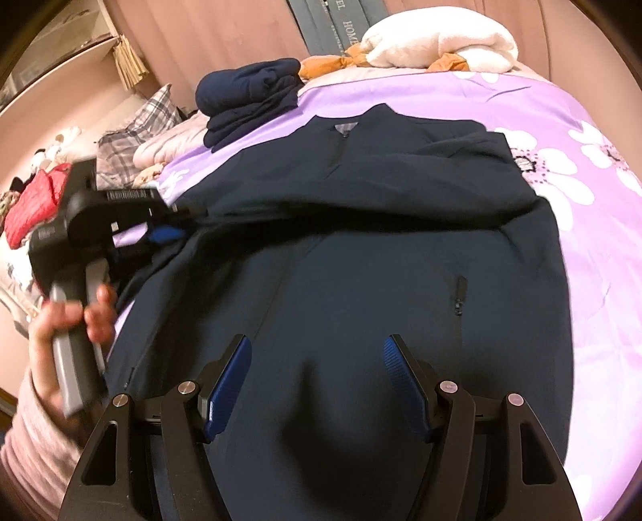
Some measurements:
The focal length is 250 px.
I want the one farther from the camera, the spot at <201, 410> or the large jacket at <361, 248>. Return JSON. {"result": "large jacket at <361, 248>"}
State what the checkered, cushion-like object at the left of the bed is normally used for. Resting or leaning on
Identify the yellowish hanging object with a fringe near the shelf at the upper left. It is a tassel.
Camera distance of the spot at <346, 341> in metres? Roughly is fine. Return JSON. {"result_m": 0.18}
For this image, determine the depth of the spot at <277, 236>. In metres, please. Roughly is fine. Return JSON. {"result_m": 0.28}
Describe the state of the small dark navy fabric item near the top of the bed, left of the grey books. Folded
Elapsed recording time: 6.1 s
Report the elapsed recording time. The elapsed recording time is 6.1 s.
